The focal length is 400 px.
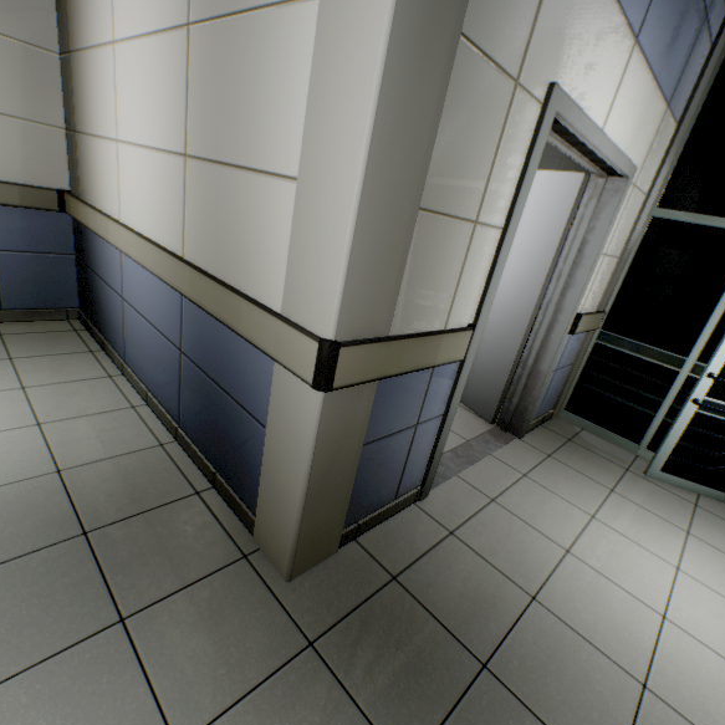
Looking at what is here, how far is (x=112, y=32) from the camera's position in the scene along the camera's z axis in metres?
2.37

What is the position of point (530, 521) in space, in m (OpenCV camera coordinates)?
(1.06, 1.00, 2.44)

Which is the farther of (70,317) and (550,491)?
(70,317)

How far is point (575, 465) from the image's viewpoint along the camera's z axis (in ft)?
10.5

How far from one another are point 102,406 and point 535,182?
3555 millimetres

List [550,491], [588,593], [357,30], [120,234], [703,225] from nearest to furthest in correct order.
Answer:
[357,30]
[588,593]
[120,234]
[550,491]
[703,225]

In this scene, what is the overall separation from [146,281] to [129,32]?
1.29 metres

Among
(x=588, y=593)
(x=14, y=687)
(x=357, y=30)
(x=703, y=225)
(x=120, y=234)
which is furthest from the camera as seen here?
(x=703, y=225)

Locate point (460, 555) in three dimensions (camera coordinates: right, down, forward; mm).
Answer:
(527, 1032, 2078)

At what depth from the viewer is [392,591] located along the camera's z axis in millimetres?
1801

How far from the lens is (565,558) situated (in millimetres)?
2196

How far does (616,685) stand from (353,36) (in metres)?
2.51

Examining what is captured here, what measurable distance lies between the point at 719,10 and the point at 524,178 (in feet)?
8.08

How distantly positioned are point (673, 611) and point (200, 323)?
288cm

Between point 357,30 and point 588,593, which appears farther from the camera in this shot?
point 588,593

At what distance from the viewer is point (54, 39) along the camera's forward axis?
123 inches

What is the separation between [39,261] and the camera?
357cm

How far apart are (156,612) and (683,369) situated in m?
4.04

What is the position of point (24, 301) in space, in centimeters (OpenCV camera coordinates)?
(-296, -53, 360)

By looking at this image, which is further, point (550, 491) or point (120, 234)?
point (550, 491)

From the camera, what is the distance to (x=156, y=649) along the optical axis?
1410mm

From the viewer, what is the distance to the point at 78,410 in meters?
2.60

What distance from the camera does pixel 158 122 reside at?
2.10 metres
